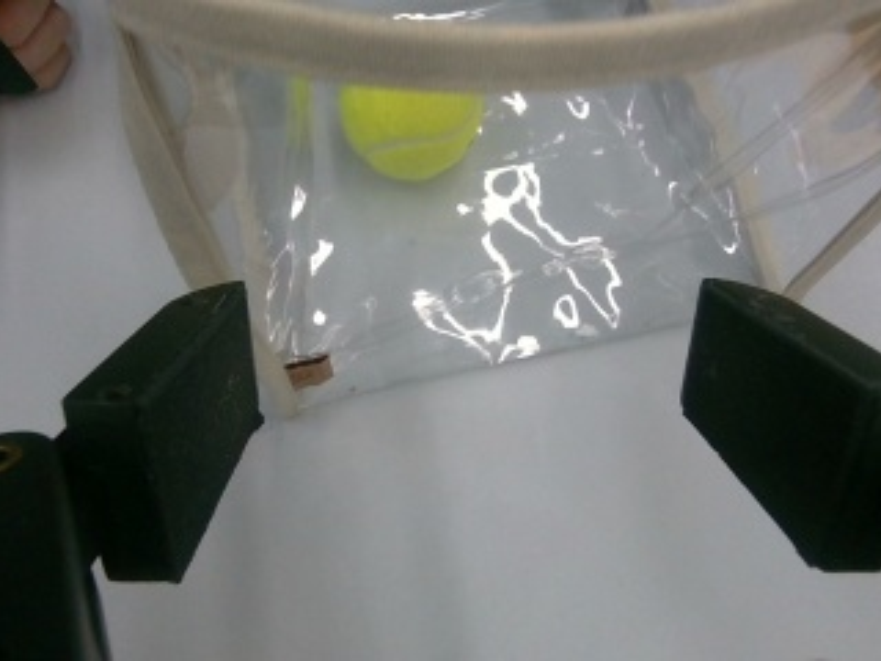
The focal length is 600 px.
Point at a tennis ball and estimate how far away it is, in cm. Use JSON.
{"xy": [411, 130], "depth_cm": 25.9}
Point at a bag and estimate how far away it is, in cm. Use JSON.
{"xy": [711, 130], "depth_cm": 31.5}
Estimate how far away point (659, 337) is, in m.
0.286
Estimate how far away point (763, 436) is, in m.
0.086
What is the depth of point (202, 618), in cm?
25.4
